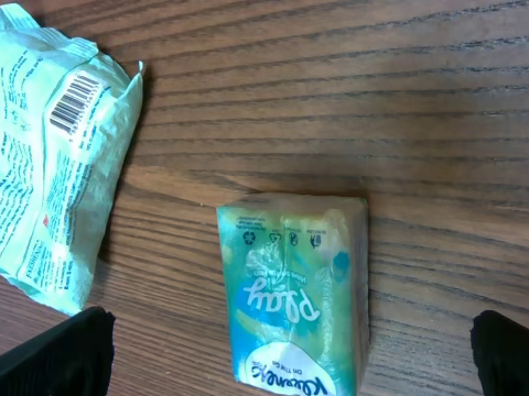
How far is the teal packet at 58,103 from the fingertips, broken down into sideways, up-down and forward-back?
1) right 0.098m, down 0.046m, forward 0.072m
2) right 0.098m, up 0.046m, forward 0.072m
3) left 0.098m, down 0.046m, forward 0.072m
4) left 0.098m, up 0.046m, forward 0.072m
4) left 0.098m, up 0.046m, forward 0.072m

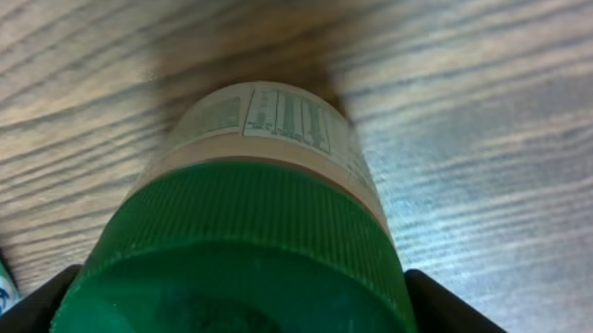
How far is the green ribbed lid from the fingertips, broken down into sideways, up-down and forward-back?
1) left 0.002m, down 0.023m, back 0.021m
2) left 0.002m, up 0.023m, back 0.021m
2) left 0.002m, up 0.023m, back 0.021m

